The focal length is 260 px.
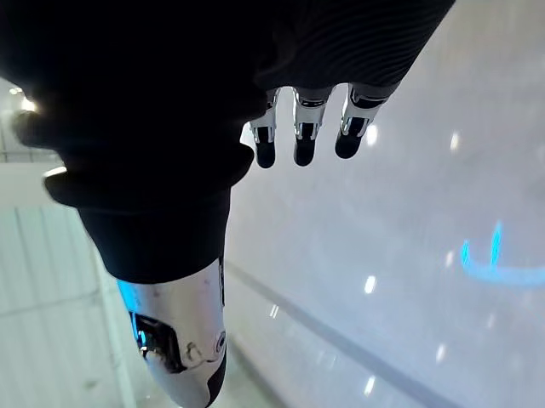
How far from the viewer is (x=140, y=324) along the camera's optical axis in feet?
0.22

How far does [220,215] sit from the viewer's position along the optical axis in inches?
2.48

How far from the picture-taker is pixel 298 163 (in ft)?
0.63

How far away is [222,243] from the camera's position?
6.9cm

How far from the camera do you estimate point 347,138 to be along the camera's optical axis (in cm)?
16.1

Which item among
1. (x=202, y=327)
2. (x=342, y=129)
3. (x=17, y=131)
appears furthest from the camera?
(x=342, y=129)

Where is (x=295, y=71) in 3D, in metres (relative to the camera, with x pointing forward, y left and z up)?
(0.066, -0.008, 0.036)

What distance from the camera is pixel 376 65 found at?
0.07 meters

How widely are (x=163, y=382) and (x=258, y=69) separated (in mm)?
93

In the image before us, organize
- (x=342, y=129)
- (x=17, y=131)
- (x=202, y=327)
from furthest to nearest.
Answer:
(x=342, y=129)
(x=202, y=327)
(x=17, y=131)

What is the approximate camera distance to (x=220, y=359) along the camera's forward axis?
0.08 metres

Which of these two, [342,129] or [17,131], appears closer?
[17,131]

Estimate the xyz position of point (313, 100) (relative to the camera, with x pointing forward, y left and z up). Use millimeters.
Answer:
(124, -23, 54)

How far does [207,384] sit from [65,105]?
0.08 metres

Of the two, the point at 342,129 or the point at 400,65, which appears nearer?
the point at 400,65

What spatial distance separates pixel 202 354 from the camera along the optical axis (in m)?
0.07

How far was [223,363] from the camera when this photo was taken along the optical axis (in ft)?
0.28

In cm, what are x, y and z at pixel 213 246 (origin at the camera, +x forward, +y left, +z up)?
(6.5, 1.3, -0.8)

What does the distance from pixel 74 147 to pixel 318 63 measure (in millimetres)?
56

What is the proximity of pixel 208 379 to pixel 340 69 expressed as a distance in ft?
0.32

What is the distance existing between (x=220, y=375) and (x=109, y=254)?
0.187ft
